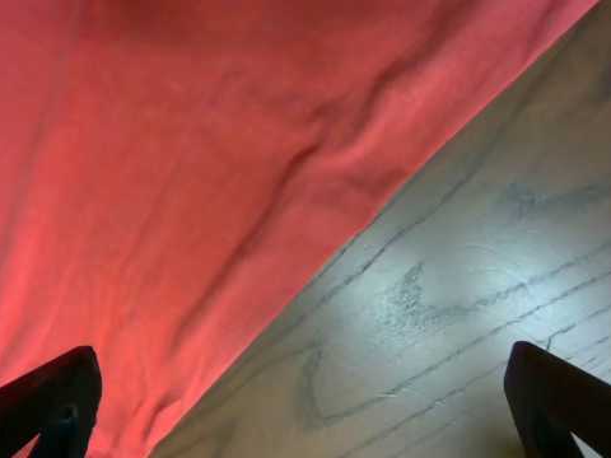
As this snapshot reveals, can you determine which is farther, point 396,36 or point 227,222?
point 227,222

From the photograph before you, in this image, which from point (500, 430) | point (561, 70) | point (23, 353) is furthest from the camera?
point (23, 353)

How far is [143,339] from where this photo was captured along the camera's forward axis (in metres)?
0.247

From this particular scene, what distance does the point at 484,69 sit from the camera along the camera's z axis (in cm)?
16.8

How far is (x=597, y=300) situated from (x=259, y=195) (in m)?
0.171

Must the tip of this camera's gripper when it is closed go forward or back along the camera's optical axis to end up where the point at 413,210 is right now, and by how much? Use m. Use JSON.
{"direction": "forward", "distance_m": 0.100}

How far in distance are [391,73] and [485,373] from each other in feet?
0.535

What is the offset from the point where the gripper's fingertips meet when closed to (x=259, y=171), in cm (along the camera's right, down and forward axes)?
(-2.1, -6.2, 10.3)

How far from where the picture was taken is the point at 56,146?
0.686 ft

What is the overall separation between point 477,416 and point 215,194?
0.626 ft

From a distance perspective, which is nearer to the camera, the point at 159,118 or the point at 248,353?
the point at 159,118

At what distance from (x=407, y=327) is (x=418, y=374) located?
0.031m

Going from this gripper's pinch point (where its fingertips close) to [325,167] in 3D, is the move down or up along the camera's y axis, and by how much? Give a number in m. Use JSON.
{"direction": "up", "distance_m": 0.063}

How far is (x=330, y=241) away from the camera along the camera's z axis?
206 millimetres

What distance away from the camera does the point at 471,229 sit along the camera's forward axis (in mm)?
195

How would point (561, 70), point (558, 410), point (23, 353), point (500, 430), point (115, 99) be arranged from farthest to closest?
point (23, 353) → point (500, 430) → point (115, 99) → point (561, 70) → point (558, 410)

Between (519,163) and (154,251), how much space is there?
0.608 feet

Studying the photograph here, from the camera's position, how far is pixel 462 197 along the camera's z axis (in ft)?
0.624

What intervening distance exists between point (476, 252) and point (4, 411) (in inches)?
7.37

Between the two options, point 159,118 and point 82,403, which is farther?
point 159,118

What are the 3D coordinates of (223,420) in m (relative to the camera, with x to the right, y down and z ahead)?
(-0.053, 0.123, 0.263)

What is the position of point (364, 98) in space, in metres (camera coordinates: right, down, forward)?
(0.026, -0.057, 0.179)

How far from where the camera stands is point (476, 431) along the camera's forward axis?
0.780ft

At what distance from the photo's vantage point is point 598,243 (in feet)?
0.620

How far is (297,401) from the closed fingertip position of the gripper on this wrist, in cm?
16.9

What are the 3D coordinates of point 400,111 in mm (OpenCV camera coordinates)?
(41, -51, 179)

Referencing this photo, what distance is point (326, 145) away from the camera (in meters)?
0.188
